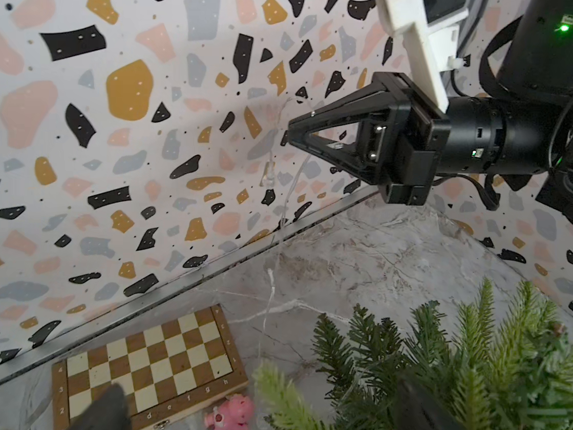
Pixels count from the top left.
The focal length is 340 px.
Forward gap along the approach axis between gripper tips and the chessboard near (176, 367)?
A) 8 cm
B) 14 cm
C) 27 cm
C) 27 cm
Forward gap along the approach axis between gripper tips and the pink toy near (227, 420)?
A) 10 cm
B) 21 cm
B) 21 cm
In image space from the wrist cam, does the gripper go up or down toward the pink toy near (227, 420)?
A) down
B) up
A) down
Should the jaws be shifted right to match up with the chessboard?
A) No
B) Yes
A) No
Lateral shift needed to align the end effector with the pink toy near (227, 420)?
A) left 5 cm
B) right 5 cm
A) left 5 cm
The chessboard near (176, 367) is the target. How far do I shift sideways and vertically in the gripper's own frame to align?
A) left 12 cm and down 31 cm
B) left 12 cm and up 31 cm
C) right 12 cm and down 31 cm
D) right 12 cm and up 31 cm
A) left 12 cm and down 31 cm
